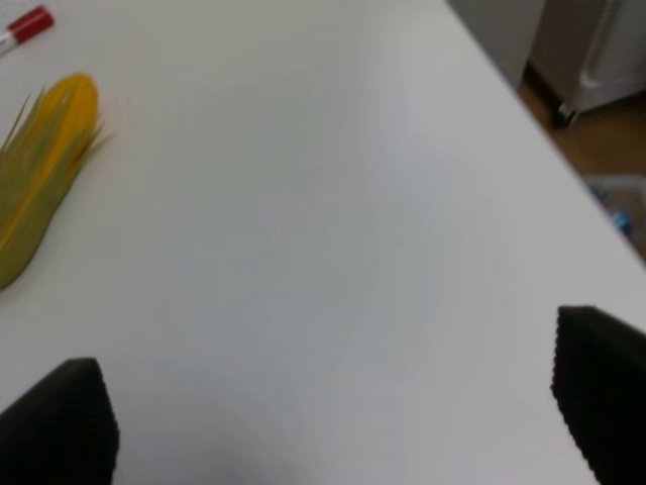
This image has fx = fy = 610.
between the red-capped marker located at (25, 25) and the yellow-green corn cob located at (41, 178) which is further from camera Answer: the red-capped marker
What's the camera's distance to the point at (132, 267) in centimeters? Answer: 42.7 centimeters
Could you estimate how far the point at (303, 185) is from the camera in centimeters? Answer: 47.0 centimeters
